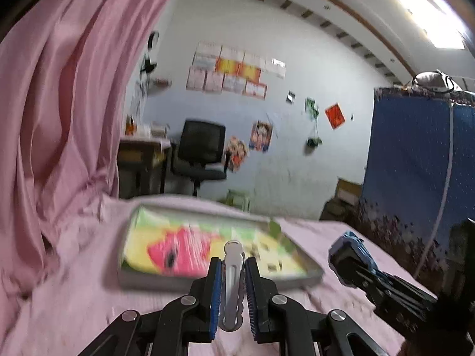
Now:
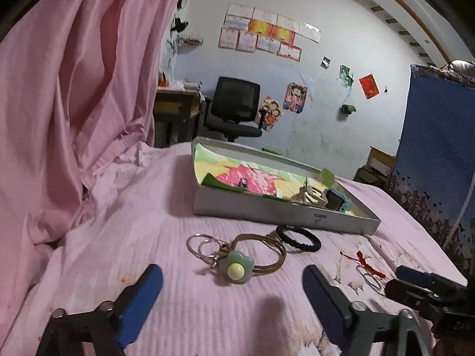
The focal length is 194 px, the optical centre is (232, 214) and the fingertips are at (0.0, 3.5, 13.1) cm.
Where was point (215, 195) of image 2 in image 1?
[135, 276]
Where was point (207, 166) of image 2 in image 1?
[145, 234]
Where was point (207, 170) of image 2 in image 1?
[144, 239]
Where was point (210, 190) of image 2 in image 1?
[129, 273]
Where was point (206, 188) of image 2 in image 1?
[125, 272]
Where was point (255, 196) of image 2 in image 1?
[170, 277]
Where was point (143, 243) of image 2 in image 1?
[77, 315]
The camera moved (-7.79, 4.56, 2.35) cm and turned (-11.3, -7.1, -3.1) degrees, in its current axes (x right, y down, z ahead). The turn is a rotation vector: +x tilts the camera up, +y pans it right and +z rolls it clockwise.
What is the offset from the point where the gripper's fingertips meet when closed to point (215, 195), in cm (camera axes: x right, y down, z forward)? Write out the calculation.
In image 1: (135, 276)
Lens distortion: too large to triangulate
Estimated depth ≈ 20.0 cm
Right of the camera = (x - centre x) * depth / focal length = (215 - 232) * 20.0 / 194 = -1.8 cm
Down from the camera = (y - centre y) * depth / focal length = (195 - 214) * 20.0 / 194 = -2.0 cm
Offset = (right, down, depth) - fingertips = (-1.8, -2.0, 20.0) - (0.0, 3.5, 13.1) = (-1.8, -5.5, 6.9) cm
Would the fingertips close on that exact spot? no
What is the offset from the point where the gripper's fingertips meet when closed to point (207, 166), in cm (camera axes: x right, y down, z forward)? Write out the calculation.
In image 1: (145, 234)
Lens distortion: too large to triangulate
Estimated depth ≈ 33.8 cm
Right of the camera ≈ -4.5 cm
Down from the camera ≈ -8.6 cm
Offset = (right, down, depth) - fingertips = (-4.5, -8.6, 33.8) - (0.0, 3.5, 13.1) = (-4.5, -12.1, 20.7) cm
Would the fingertips close on that exact spot? no
